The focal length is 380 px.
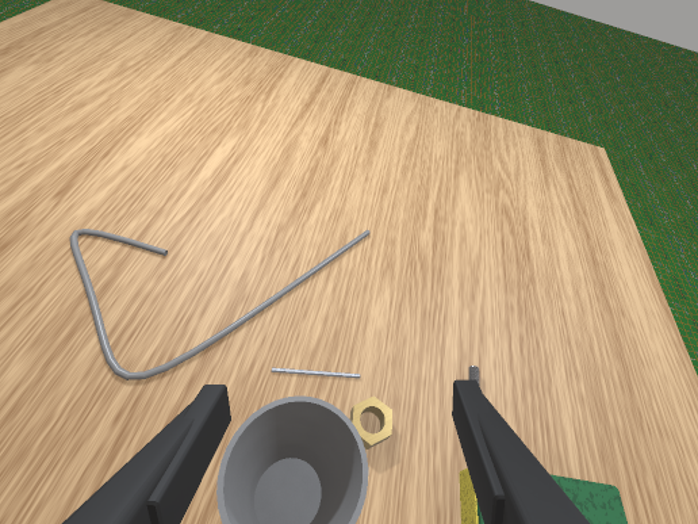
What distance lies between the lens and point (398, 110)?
24.47 inches

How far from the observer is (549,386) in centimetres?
36.6

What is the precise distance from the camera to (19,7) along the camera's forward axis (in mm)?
1840

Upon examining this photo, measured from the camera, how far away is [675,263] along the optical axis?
5.009 feet

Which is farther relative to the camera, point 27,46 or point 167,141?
point 27,46

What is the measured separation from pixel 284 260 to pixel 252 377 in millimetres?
125

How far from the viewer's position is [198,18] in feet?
6.852

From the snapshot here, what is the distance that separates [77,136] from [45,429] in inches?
13.40

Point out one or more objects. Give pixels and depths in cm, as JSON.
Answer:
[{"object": "cup", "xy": [292, 482], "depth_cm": 28.6}, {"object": "nut", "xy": [382, 417], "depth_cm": 31.5}]

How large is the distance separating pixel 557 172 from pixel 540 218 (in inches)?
5.36

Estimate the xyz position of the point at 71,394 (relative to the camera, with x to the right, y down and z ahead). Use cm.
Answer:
(-20.8, 9.9, 30.2)

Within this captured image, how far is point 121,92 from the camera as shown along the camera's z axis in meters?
0.525

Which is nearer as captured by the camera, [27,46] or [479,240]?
[479,240]

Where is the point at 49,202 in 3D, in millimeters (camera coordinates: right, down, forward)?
(-305, -62, 401)

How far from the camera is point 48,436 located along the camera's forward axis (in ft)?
0.935

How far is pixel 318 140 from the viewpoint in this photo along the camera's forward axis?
1.760ft

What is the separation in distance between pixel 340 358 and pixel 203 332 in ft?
0.406
